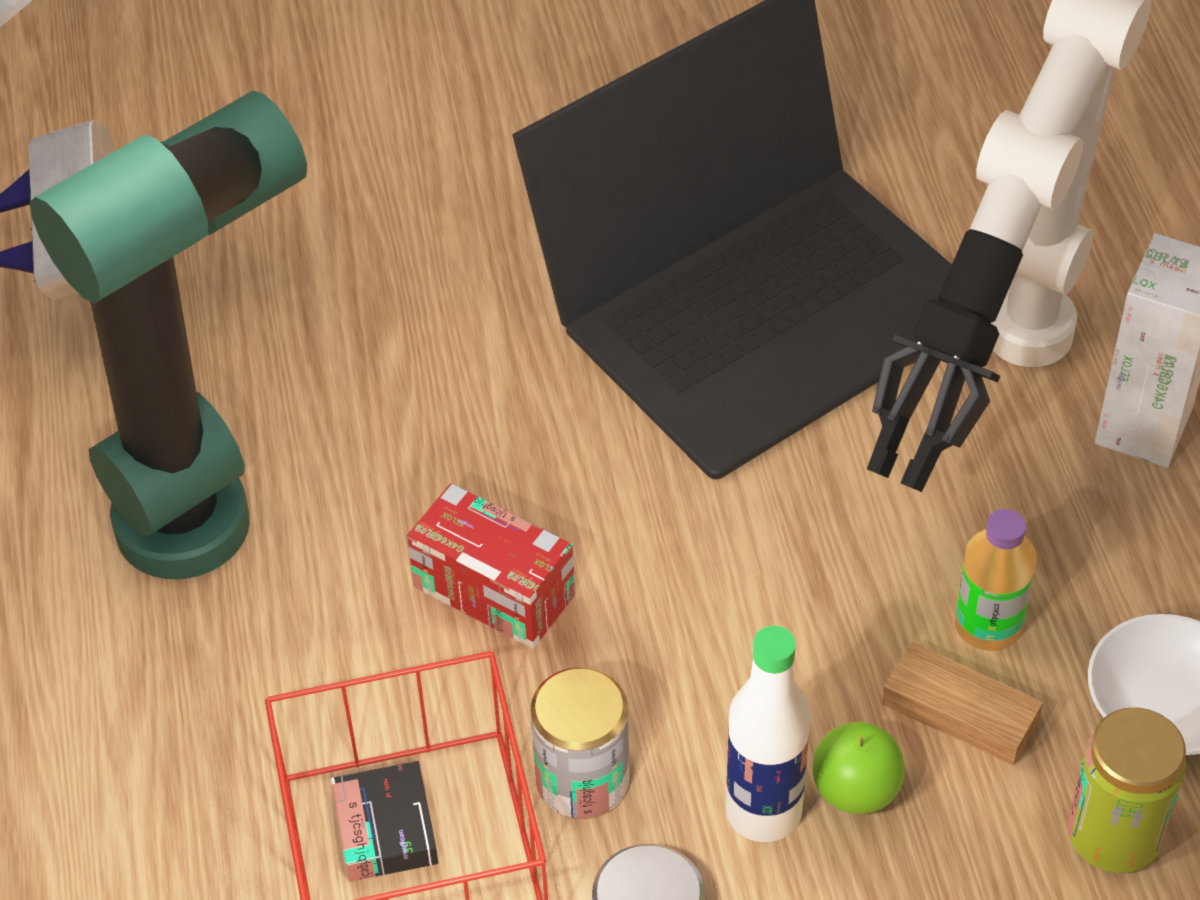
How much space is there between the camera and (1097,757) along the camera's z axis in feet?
5.973

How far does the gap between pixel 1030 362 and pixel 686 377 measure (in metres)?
0.307

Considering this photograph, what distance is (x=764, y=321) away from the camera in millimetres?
2248

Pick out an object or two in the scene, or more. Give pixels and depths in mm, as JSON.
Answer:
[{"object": "box", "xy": [384, 821], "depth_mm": 1917}, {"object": "block", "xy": [962, 703], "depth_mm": 1974}]

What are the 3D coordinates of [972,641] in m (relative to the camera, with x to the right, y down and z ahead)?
(0.305, 0.157, 2.034)

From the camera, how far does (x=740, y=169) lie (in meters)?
2.292

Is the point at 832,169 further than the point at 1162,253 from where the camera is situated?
Yes

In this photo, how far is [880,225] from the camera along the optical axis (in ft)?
7.608

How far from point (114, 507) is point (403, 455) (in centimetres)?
25.3

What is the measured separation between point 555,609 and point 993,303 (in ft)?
1.427

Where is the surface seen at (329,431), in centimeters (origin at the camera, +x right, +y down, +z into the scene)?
(-23.9, -1.6, 219.3)

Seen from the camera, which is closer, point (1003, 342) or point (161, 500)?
point (161, 500)

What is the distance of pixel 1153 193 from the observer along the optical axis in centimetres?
235.5

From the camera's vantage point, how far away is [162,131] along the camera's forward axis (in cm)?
243.2

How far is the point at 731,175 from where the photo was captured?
2289mm

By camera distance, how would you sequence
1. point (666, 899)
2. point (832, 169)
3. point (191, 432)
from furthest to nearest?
point (832, 169), point (191, 432), point (666, 899)

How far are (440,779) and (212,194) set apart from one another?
493 mm

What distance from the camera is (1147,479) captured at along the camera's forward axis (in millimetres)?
2142
